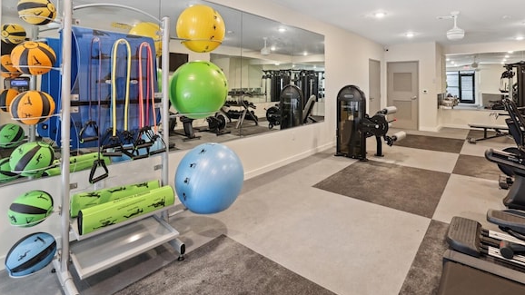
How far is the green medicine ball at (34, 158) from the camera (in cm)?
189.4
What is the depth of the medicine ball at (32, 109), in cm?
183.9
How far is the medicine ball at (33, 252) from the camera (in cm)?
182.1
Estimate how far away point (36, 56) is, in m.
1.863
